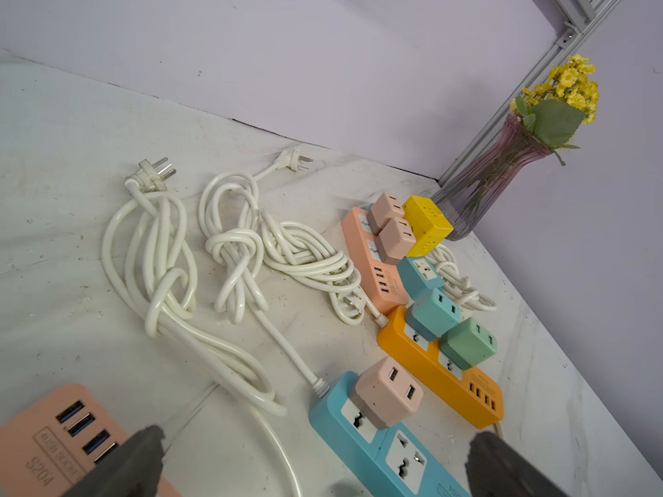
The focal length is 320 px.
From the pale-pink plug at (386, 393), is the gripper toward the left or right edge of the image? Left
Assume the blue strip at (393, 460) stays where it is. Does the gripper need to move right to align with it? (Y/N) Y
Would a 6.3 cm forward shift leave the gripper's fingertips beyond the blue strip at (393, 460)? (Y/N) N
